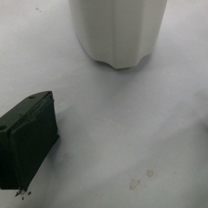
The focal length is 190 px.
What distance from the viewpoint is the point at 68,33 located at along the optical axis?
13.5cm

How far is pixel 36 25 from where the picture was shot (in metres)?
0.140

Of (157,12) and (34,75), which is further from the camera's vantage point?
(34,75)

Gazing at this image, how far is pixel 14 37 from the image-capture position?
0.446ft

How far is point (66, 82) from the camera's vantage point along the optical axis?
118 millimetres

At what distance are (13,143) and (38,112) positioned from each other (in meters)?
0.018

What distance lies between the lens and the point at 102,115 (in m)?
0.107

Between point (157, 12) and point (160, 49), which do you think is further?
point (160, 49)

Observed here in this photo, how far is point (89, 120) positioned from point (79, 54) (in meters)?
0.048

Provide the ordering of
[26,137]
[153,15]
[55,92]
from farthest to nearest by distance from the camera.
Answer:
[55,92] > [153,15] > [26,137]

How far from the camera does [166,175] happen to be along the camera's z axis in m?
0.091

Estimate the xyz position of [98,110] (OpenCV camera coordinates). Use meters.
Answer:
(-0.003, 0.004, 0.108)

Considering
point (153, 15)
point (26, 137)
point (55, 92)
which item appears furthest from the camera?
point (55, 92)

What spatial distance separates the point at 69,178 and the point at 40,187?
0.014m

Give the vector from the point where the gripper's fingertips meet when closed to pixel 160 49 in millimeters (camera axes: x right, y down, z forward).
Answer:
(18, -39, 14)

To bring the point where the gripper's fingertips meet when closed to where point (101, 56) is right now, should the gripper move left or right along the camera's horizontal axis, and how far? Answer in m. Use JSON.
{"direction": "left", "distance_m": 0.021}

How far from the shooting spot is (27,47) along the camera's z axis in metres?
0.131

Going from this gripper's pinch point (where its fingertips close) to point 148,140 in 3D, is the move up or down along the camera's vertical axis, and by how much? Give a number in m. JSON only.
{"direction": "down", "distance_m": 0.017}

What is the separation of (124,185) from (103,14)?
0.081m

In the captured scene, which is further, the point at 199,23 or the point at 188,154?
the point at 199,23

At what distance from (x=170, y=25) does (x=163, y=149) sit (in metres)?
0.091

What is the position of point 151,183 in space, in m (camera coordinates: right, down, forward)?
(0.023, 0.039, 0.090)

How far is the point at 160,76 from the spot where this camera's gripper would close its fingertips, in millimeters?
25

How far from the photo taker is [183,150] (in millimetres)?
95

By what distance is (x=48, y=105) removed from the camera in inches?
3.36

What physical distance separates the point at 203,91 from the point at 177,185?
5.7 centimetres

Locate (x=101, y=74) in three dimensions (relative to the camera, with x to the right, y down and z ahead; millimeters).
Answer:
(-1, -18, 118)
